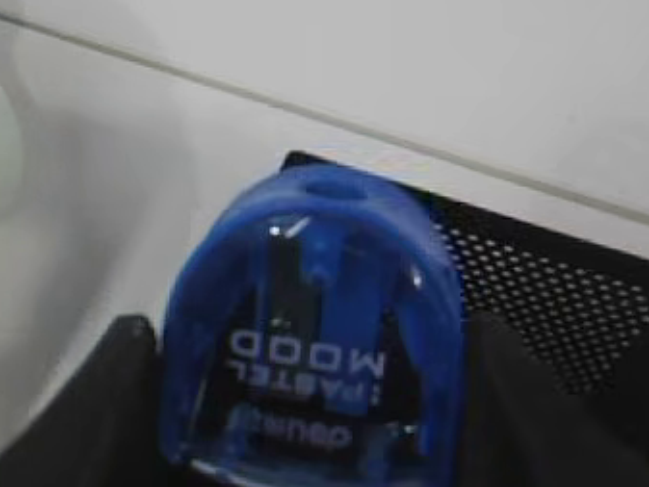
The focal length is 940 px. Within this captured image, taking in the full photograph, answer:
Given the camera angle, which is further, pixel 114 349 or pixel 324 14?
pixel 324 14

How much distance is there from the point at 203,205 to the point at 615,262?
0.151m

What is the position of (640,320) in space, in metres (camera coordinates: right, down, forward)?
(0.053, 0.013, 0.162)

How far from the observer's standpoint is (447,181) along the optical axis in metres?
0.298

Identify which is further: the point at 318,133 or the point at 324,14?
the point at 324,14

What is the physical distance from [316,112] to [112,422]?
0.226 metres

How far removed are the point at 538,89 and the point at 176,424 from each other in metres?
0.239

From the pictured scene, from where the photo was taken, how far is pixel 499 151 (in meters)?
0.305

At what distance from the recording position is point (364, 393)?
10.8cm

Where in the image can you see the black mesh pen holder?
(576, 314)

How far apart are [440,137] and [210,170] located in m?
0.075

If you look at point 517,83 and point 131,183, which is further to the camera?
point 517,83

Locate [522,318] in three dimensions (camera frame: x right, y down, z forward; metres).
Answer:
(0.035, 0.013, 0.169)

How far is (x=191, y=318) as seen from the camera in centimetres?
10.9

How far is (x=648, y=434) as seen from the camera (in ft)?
0.522

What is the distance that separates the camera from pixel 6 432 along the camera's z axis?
0.814 ft

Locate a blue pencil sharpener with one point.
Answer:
(312, 339)

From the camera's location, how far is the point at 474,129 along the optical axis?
309 millimetres

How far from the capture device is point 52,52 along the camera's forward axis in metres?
0.313
